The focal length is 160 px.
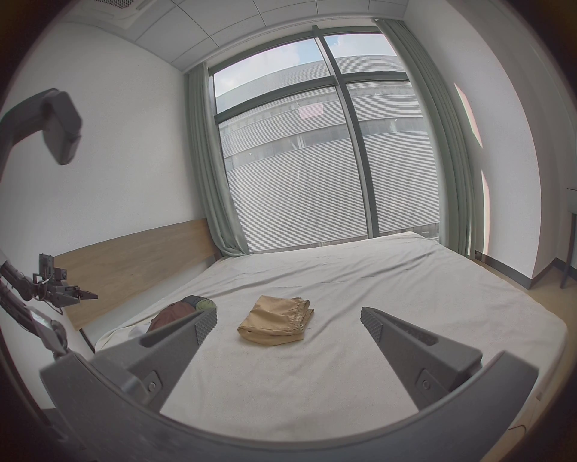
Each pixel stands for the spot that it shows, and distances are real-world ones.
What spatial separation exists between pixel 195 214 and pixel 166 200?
35.3 centimetres

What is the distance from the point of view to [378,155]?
1.208 metres

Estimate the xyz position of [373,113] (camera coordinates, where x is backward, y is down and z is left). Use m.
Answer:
(-1.134, -1.105, -0.809)

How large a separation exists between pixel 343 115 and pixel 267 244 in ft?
5.140

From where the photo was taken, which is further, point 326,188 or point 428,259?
point 326,188

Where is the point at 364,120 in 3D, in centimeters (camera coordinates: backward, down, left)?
(-117.1, -102.4, -71.2)

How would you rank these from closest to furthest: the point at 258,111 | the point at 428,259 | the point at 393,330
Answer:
the point at 393,330
the point at 428,259
the point at 258,111

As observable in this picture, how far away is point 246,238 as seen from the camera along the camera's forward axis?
5.658 feet

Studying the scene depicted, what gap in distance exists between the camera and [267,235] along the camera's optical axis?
1.669 m

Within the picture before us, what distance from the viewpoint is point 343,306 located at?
1.849 feet

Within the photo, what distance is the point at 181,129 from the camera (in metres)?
1.345

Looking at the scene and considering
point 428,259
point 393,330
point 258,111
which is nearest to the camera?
point 393,330

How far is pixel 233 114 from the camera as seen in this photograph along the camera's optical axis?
4.781ft

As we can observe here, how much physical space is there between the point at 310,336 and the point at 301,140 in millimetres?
1588

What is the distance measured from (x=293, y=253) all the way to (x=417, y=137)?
163.5 cm

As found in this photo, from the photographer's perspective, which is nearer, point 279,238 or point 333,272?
point 333,272

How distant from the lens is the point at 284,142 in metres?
1.459

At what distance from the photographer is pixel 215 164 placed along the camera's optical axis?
1.422 m

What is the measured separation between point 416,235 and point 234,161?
6.344 feet

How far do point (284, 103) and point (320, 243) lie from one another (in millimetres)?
1534

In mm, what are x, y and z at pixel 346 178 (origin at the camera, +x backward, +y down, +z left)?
(-1409, -504, -559)

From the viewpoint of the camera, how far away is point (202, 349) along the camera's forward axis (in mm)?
444

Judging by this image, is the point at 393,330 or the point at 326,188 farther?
the point at 326,188
